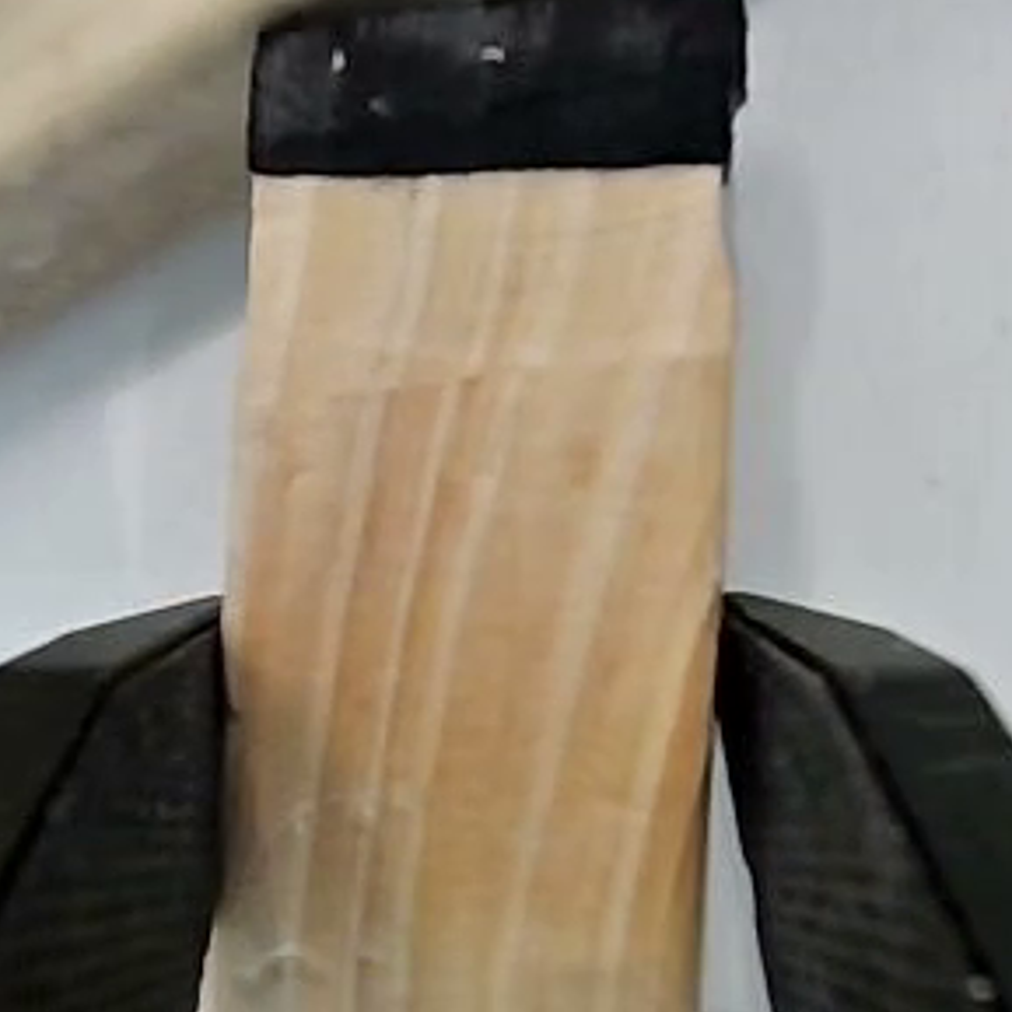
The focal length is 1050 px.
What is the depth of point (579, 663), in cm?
8.2
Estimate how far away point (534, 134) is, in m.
0.081
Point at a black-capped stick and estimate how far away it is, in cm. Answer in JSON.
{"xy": [484, 390], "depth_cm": 8.2}
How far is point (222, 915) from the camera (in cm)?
8.7
